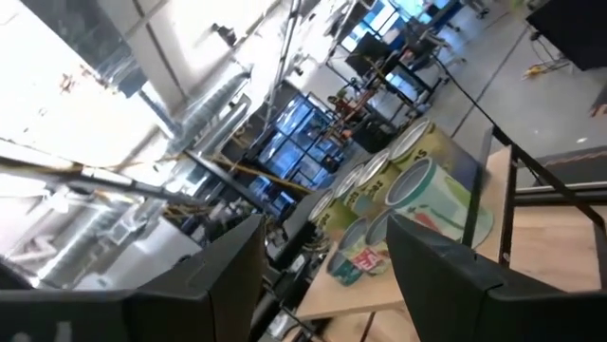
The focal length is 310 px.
In the real scene, point (15, 216) and point (295, 45) are separated by 4.1 m, point to point.
The 3D distance between point (364, 41) and point (100, 220) comes to 4.5 m.
For point (100, 220) versus point (364, 41), the deeper object is point (364, 41).
The actual distance between point (37, 80) and point (104, 206) is close to 2.2 m.
Point (15, 216) sits deeper in the scene than point (37, 80), by 0.9 m.
The nearer to the camera, of point (104, 206) and point (295, 45), is point (104, 206).
By my estimate, point (261, 20) is 4.6 m from the camera.
